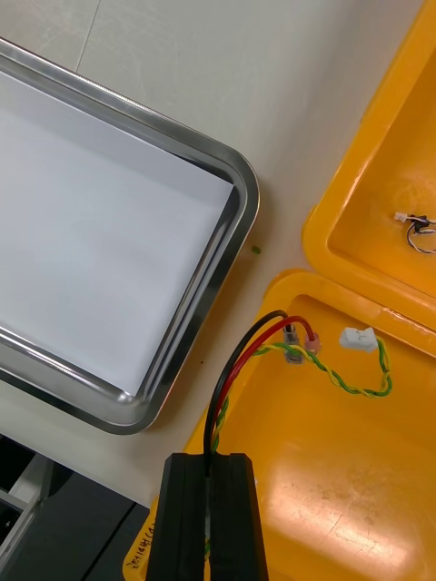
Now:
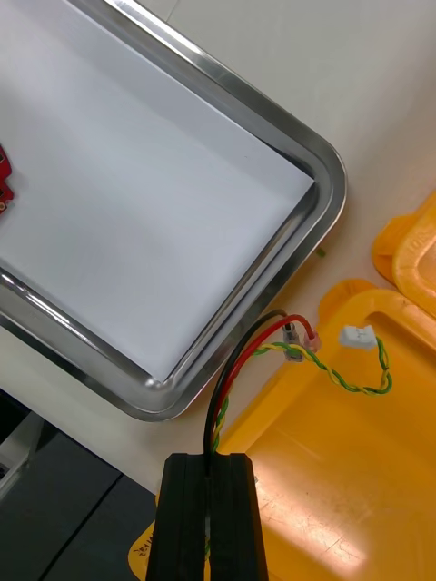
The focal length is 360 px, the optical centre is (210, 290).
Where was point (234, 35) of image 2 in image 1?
[140, 70]
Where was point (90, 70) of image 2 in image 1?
[20, 122]
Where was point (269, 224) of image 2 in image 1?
[202, 231]
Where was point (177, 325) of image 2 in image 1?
[138, 339]
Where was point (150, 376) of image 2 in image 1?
[122, 391]
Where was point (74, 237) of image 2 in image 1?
[31, 273]
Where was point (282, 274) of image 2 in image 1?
[217, 275]
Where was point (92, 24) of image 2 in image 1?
[15, 82]
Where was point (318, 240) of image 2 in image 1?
[243, 237]
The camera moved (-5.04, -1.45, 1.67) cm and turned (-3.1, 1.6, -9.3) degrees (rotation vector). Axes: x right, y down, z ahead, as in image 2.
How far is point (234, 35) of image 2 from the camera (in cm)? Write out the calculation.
In image 1: (140, 70)
Lens distortion: small
With the camera's turn undone = (140, 70) rotated by (3.1, -1.6, 9.3) degrees = (166, 32)
Disparity in x = 166 - 234 = -68 px
Pixels from centre = 166 - 210 = -44 px
Depth = (focal length × move right - pixels from centre × move ahead) / disparity = (360 × (-5.04) - (-44) × 1.67) / (-68) = (-1814.4 - (-73.48)) / (-68) = -1740.92 / (-68) = 25.6 cm
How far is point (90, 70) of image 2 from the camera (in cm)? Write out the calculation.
In image 1: (20, 122)
Lens distortion: small
With the camera's turn undone = (20, 122) rotated by (3.1, -1.6, 9.3) degrees = (34, 64)
Disparity in x = 34 - 90 = -56 px
Pixels from centre = 34 - 210 = -176 px
Depth = (focal length × move right - pixels from centre × move ahead) / disparity = (360 × (-5.04) - (-176) × 1.67) / (-56) = (-1814.4 - (-293.92)) / (-56) = -1520.48 / (-56) = 27.2 cm
